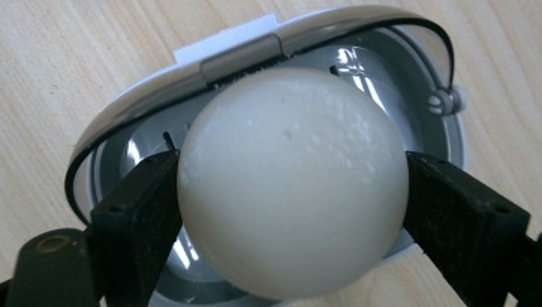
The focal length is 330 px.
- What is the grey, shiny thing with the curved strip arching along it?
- It looks like an open container with a handle.
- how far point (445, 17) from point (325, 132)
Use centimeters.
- 12.4 cm.
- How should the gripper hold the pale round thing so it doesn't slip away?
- Squeeze gently and evenly across its middle.
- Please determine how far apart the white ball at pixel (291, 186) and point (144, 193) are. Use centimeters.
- 3.3 cm.
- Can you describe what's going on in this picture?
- A smooth, off-white round object sits between two black gripper jaws, seen from above. Beneath it is a grey, shiny-walled container with a curved handle, resting on a pale wood-grain surface.
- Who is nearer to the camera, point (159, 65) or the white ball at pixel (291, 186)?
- The white ball at pixel (291, 186).
